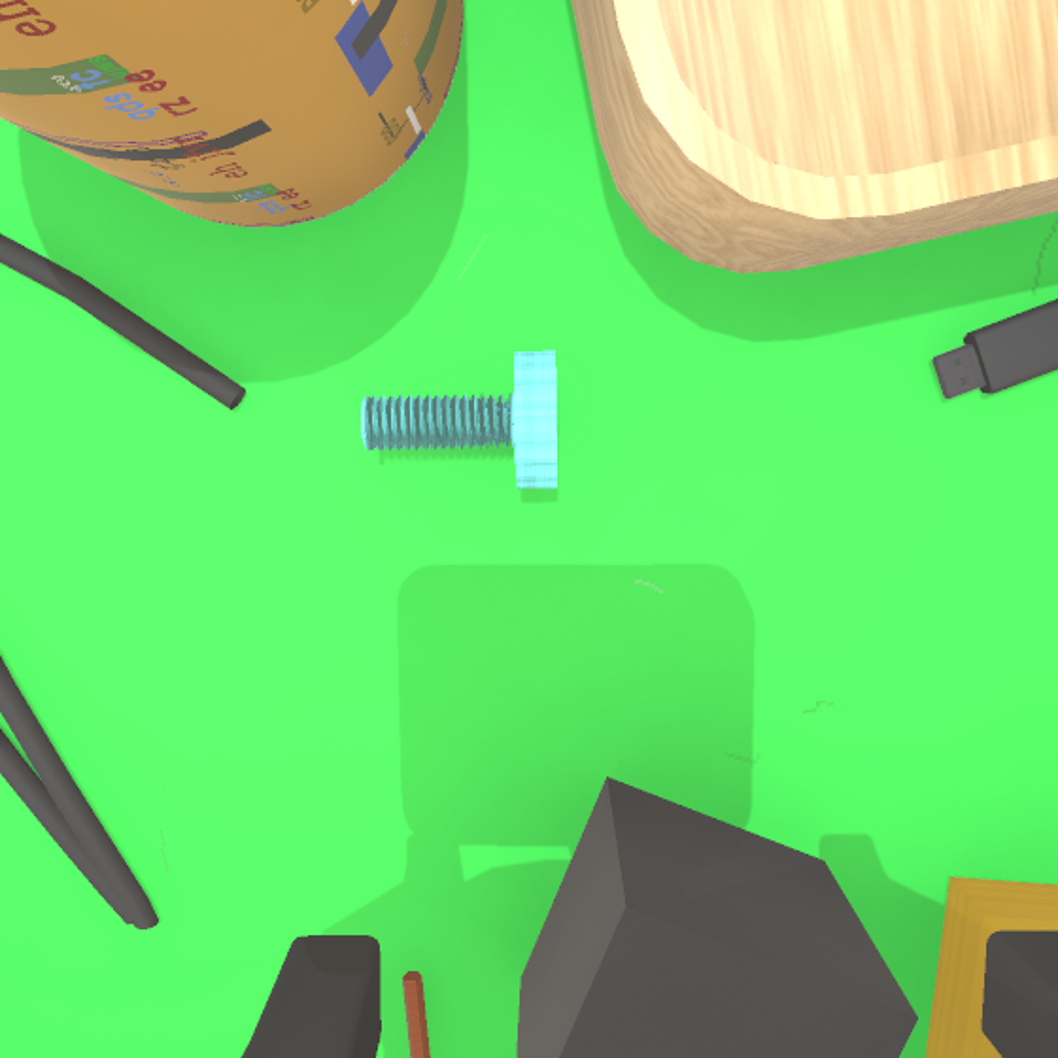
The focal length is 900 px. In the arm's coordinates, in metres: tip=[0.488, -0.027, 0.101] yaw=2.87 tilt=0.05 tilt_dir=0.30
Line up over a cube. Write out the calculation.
Cube: pixel (701, 947)
Going straight down, the gripper lands at: (625, 729)
Gap right in the picture ≈ 0.009 m
Gap up in the picture ≈ -0.016 m
Picture right, in the arm's axes = (cos(yaw), sin(yaw)) = (cos(2.87), sin(2.87)) = (-0.963, 0.268)
Picture up, in the arm's axes = (-sin(yaw), cos(yaw)) = (-0.268, -0.963)
Move = gap right × picture right + gap up × picture up = 0.009 × (-0.963, 0.268) + (-0.016) × (-0.268, -0.963) = (-0.004, 0.018) m
New position = tip + move = (0.488, -0.027) + (-0.004, 0.018) = (0.484, -0.009) m
Distance to move = √((-0.004)² + 0.018²) = 0.018 m
Lined up before moving (within 0.02 m)? 0.018 < 0.02, so yes
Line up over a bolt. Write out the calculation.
Bolt: pixel (478, 422)
Going straight down, the gripper lands at: (625, 729)
Gap right in the picture ≈ -0.027 m
Gap up in the picture ≈ 0.061 m
Picture right, in the arm's axes = (cos(yaw), sin(yaw)) = (cos(2.87), sin(2.87)) = (-0.963, 0.268)
Picture up, in the arm's axes = (-sin(yaw), cos(yaw)) = (-0.268, -0.963)
Move = gap right × picture right + gap up × picture up = -0.027 × (-0.963, 0.268) + 0.061 × (-0.268, -0.963) = (0.010, -0.066) m
New position = tip + move = (0.488, -0.027) + (0.010, -0.066) = (0.498, -0.093) m
Distance to move = √(0.010² + (-0.066)²) = 0.067 m
Lined up before moving (within 0.02 m)? 0.067 ≥ 0.02, so no
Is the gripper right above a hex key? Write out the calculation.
Hex key: pixel (416, 1015)
Going straight down, the gripper lands at: (625, 729)
Gap right in the picture ≈ -0.041 m
Gap up in the picture ≈ -0.060 m
Picture right, in the arm's axes = (cos(yaw), sin(yaw)) = (cos(2.87), sin(2.87)) = (-0.963, 0.268)
Picture up, in the arm's axes = (-sin(yaw), cos(yaw)) = (-0.268, -0.963)
Move = gap right × picture right + gap up × picture up = -0.041 × (-0.963, 0.268) + (-0.060) × (-0.268, -0.963) = (0.056, 0.047) m
New position = tip + move = (0.488, -0.027) + (0.056, 0.047) = (0.544, 0.020) m
Distance to move = √(0.056² + 0.047²) = 0.073 m
Lined up (within 0.02 m)? 0.073 ≥ 0.02, so no
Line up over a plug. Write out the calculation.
Plug: pixel (1002, 354)
Going straight down, the gripper lands at: (625, 729)
Gap right in the picture ≈ 0.066 m
Gap up in the picture ≈ 0.073 m
Picture right, in the arm's axes = (cos(yaw), sin(yaw)) = (cos(2.87), sin(2.87)) = (-0.963, 0.268)
Picture up, in the arm's axes = (-sin(yaw), cos(yaw)) = (-0.268, -0.963)
Move = gap right × picture right + gap up × picture up = 0.066 × (-0.963, 0.268) + 0.073 × (-0.268, -0.963) = (-0.083, -0.053) m
New position = tip + move = (0.488, -0.027) + (-0.083, -0.053) = (0.405, -0.080) m
Distance to move = √((-0.083)² + (-0.053)²) = 0.098 m
Lined up before moving (within 0.02 m)? 0.098 ≥ 0.02, so no
